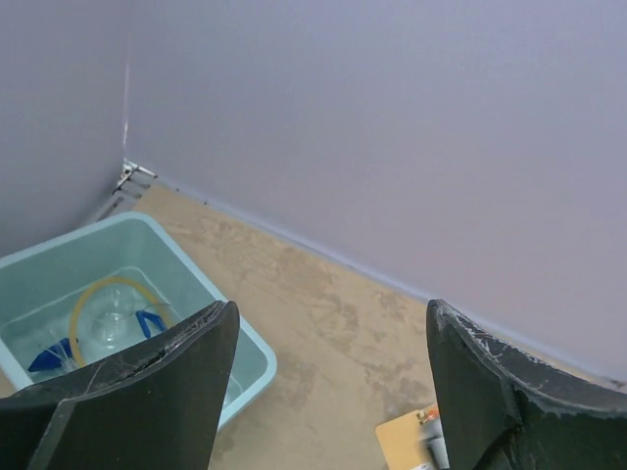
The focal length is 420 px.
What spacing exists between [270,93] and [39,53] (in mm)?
279

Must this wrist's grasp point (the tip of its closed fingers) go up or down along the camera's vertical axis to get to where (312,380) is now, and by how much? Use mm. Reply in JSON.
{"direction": "down", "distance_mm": 202}

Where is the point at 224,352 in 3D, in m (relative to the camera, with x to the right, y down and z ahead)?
(-0.027, 0.037, 0.134)

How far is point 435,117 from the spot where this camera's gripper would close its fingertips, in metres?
0.513

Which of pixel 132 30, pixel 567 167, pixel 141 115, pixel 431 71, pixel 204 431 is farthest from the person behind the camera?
pixel 141 115

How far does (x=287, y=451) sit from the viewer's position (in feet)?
1.919

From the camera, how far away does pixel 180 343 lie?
0.103 metres

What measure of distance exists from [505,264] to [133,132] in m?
0.703

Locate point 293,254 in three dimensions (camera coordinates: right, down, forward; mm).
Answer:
(-36, 37, 812)

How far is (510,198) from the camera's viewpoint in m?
0.648

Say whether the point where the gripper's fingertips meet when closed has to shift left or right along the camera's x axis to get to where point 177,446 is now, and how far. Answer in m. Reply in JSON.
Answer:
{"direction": "left", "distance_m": 0.037}

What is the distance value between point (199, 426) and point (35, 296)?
1.721 feet

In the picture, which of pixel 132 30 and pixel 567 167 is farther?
pixel 132 30

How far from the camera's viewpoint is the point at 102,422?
70 mm

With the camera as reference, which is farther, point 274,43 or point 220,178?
point 220,178

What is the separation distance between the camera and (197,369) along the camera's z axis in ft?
0.363

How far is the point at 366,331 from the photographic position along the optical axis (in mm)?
756

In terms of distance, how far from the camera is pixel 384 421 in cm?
65.7

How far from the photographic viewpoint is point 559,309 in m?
0.789

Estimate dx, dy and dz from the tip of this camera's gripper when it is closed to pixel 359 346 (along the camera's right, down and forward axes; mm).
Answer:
(74, 168, 582)

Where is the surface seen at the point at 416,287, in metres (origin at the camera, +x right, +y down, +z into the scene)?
(0.212, 0.107, 0.845)

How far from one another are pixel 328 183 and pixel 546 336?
0.576 meters

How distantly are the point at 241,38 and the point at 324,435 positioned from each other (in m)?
0.577

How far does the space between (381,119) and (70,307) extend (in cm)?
50.2

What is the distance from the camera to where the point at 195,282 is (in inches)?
21.86

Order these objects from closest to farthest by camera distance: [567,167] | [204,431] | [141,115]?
[204,431] → [567,167] → [141,115]
